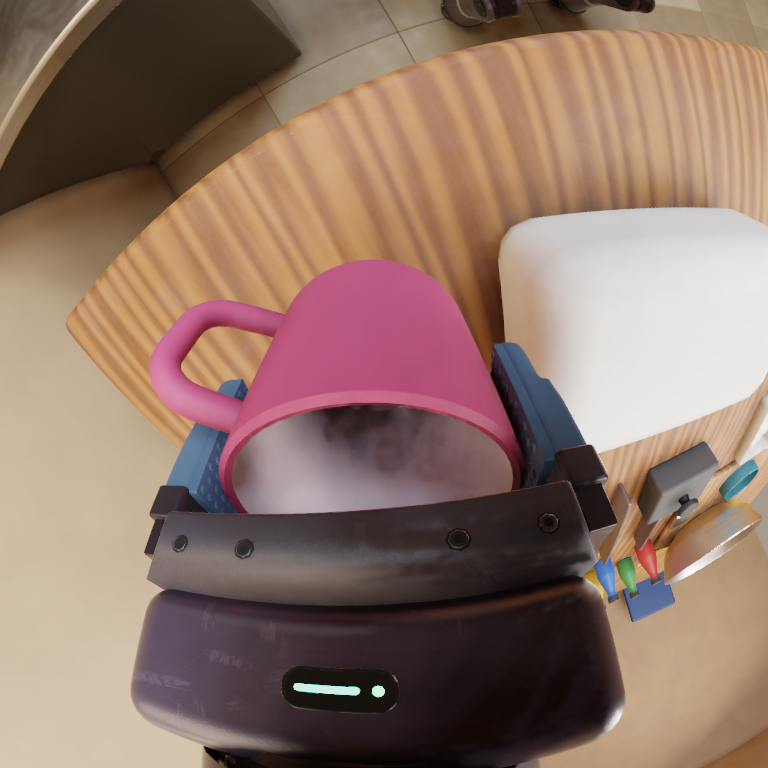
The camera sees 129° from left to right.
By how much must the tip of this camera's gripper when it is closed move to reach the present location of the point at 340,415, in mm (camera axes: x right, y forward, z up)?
(-18, 51, -11)

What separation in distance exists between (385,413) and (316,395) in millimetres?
120

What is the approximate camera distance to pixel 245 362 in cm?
28.3

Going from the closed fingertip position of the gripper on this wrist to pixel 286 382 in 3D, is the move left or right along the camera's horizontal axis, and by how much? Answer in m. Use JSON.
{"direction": "left", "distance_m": 0.018}

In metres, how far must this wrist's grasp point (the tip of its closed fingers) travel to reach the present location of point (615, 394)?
0.143

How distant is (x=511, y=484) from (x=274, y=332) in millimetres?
106

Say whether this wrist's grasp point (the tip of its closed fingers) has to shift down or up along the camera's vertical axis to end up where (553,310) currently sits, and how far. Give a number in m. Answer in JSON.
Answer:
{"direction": "up", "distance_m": 0.041}

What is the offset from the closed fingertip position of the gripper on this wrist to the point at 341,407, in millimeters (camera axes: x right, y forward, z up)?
(-18, 55, -7)

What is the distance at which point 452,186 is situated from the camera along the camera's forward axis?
195 millimetres

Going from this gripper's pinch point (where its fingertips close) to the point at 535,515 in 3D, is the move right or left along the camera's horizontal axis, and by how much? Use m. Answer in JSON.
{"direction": "right", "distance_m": 0.034}

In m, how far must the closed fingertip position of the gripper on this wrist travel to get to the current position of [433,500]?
0.051

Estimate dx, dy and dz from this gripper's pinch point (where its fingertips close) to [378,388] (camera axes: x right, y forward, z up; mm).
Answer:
(4, -61, 5)

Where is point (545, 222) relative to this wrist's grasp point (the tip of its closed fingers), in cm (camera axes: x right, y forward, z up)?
(10.0, 4.0, 10.1)

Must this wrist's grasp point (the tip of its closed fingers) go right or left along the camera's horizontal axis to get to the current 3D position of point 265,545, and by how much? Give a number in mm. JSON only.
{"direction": "left", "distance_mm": 19}

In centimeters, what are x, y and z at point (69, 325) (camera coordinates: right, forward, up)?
(-32.6, 24.4, 6.1)

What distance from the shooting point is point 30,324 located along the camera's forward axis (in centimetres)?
35.3

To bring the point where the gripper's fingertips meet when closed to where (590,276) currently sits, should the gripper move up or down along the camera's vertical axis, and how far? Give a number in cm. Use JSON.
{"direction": "up", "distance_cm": 5.5}

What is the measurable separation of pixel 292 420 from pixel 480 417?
3.98 inches

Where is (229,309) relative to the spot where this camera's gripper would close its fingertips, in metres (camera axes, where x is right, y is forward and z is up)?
(-0.056, -0.008, 0.035)

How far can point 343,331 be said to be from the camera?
0.089 meters
